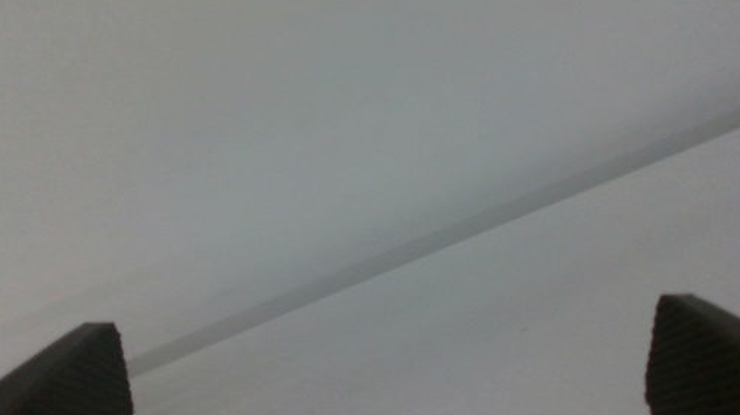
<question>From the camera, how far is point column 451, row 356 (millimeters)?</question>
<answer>590 millimeters</answer>
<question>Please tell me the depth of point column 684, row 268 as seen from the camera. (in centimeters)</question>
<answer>61.4 centimeters</answer>
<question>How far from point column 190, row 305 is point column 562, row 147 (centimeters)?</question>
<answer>42.9 centimeters</answer>
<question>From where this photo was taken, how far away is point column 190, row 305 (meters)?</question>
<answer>0.667 meters</answer>
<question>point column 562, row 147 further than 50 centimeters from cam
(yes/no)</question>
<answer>yes</answer>
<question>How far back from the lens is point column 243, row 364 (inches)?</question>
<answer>24.6 inches</answer>
